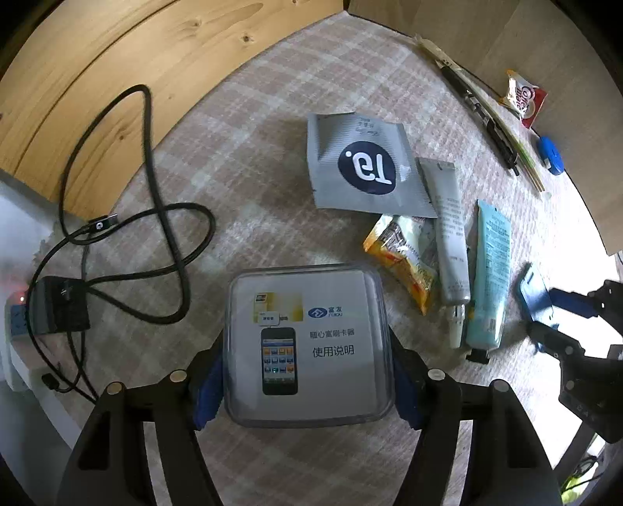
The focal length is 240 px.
Range to pixel 446,337? 0.125 m
Is distance camera to pixel 207,241 smaller than 0.07 m? no
Estimate depth: pixel 171,312. 0.125 m
What's the camera's distance to pixel 201,207? 0.133 m
